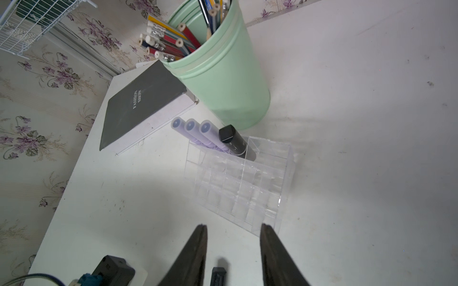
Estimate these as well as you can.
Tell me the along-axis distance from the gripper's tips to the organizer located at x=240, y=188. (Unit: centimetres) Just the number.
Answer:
12.7
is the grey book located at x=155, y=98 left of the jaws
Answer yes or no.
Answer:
Yes
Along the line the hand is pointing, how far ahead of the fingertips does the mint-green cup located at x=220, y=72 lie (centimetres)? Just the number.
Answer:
12.7
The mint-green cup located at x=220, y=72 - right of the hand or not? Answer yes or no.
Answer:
No
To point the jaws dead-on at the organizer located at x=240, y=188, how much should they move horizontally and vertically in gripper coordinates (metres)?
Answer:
0.014 right; 0.080 down
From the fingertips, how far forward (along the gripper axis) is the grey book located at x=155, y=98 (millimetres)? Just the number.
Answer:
300
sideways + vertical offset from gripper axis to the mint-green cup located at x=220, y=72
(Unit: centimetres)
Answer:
1.3 left; 7.3 up
